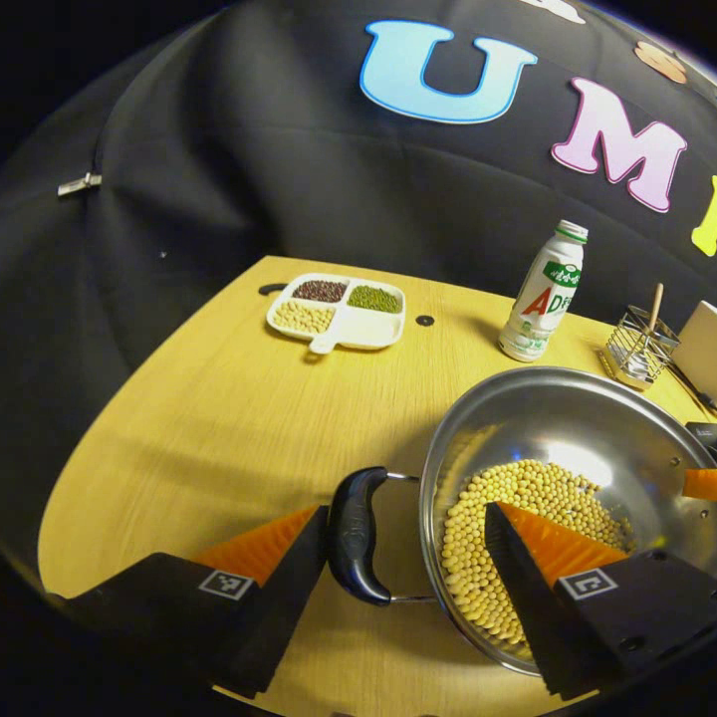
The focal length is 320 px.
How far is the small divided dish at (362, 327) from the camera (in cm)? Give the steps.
True size ≈ 16.4 cm
Edges: (268, 307), (403, 322)
Apparent size = √((403 − 268)² + (322 − 307)²) = 136 px
Distance = focal length × true size / apparent size = 320 × 16.4 / 136 = 38.6 cm
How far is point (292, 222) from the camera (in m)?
0.50
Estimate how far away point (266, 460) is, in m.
0.21
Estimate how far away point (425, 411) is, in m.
0.29
